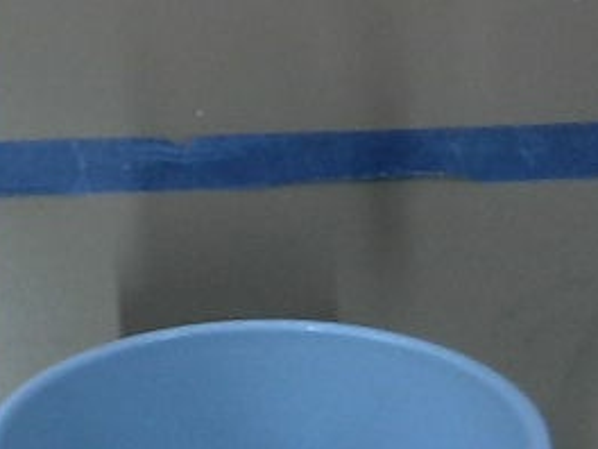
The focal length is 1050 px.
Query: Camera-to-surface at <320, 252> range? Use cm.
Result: 18.8
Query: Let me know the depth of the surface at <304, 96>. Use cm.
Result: 18.3
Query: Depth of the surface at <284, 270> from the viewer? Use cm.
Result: 18.8
